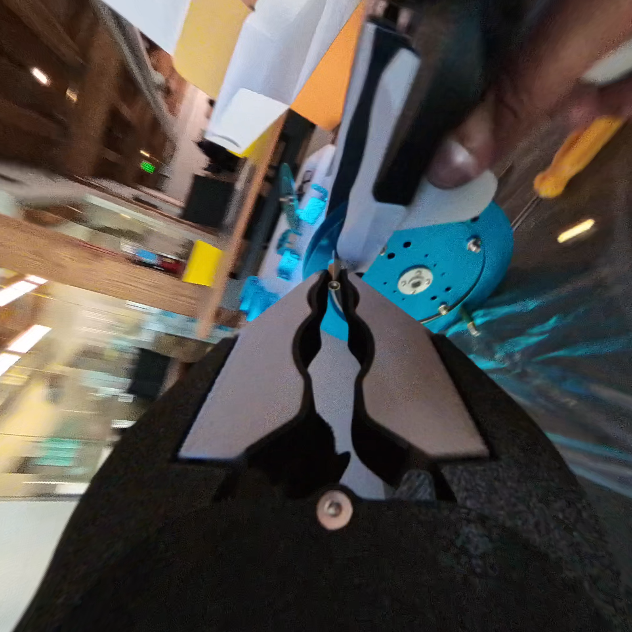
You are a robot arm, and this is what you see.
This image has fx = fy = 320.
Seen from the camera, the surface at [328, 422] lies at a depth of 33 centimeters.
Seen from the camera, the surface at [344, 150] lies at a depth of 14 centimeters.
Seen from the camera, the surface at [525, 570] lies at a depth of 4 centimeters.
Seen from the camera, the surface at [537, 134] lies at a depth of 20 centimeters.
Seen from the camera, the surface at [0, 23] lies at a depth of 375 centimeters.
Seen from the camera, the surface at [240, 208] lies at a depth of 135 centimeters.
